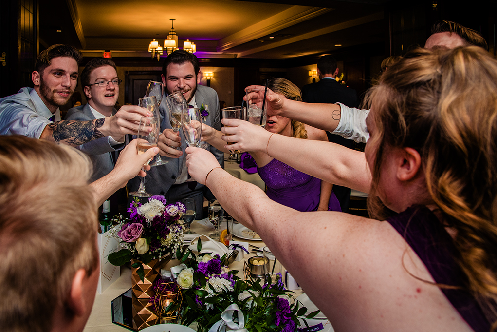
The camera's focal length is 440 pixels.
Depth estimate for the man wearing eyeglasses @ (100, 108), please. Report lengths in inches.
Somewhere near 79.1 in.

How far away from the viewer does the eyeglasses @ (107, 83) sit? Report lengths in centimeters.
Estimated at 199.0 cm.

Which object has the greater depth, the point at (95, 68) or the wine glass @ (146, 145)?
The point at (95, 68) sits farther back.

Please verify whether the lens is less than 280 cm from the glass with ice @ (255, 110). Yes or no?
Yes.

